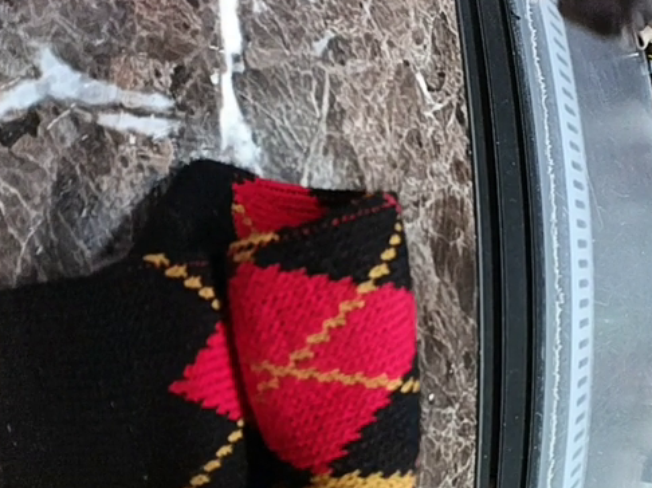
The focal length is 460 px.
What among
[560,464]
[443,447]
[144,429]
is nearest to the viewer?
[144,429]

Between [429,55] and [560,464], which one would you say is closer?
[429,55]

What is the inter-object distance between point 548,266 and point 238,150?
0.511ft

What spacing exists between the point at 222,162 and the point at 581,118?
9.46 inches

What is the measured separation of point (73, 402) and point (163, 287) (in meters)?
0.024

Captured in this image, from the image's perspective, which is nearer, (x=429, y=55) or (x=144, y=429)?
(x=144, y=429)

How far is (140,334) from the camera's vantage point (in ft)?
0.218

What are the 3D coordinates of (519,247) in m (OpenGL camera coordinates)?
(0.080, -0.001, -0.179)

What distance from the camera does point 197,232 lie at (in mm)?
83

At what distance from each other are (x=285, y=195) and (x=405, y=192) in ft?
0.194

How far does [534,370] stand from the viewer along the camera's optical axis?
18.6cm

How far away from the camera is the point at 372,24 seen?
13.1cm

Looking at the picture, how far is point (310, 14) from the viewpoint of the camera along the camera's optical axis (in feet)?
0.377

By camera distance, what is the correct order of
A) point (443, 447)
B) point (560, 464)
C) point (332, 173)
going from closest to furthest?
point (332, 173), point (443, 447), point (560, 464)

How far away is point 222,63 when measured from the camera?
97 mm

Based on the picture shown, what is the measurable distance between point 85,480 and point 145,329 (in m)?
0.028

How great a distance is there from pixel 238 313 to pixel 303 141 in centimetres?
5.5

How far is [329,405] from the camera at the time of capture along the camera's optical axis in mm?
67

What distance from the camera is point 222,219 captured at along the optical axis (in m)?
0.086

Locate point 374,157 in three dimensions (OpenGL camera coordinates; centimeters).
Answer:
(1.4, 2.4, -12.7)

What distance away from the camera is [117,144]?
8.1 cm

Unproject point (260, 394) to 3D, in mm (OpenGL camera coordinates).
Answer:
(-10, -23, -68)

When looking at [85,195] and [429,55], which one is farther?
[429,55]
